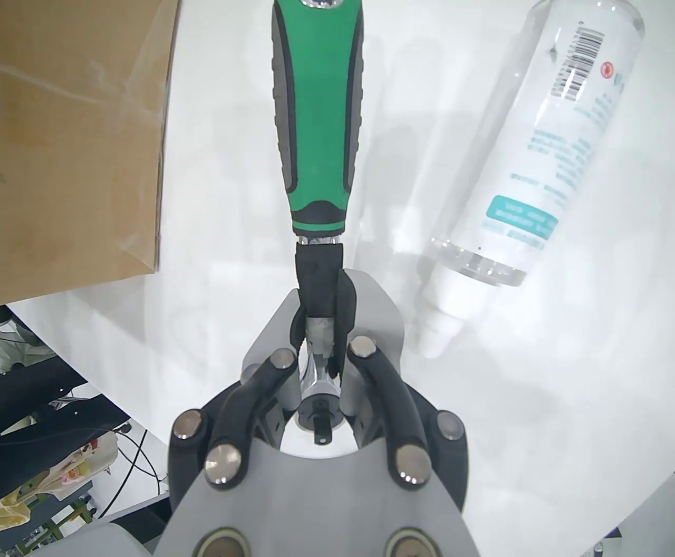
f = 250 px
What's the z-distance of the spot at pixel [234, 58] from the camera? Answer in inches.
5.9 inches from the camera.
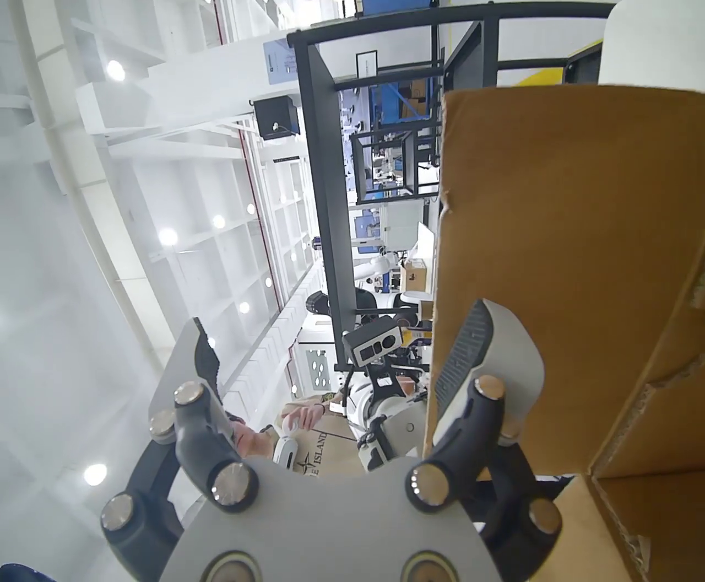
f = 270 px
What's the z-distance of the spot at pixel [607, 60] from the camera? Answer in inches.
11.4 inches from the camera.
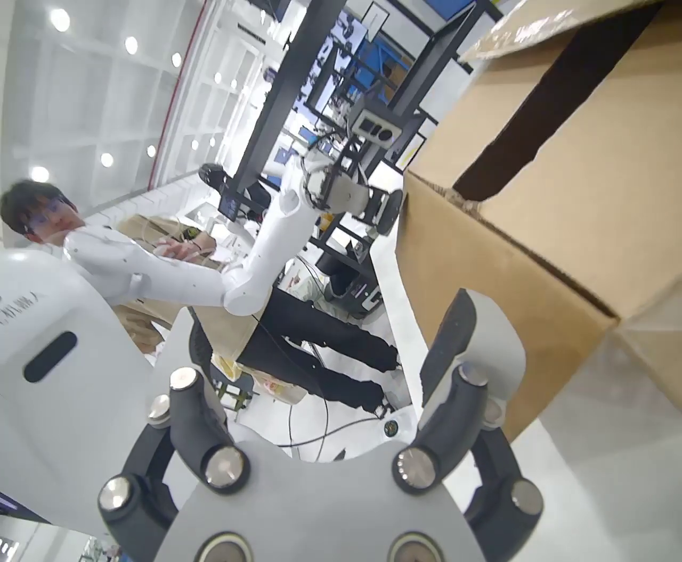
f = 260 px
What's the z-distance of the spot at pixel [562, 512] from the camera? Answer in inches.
6.8 inches from the camera.
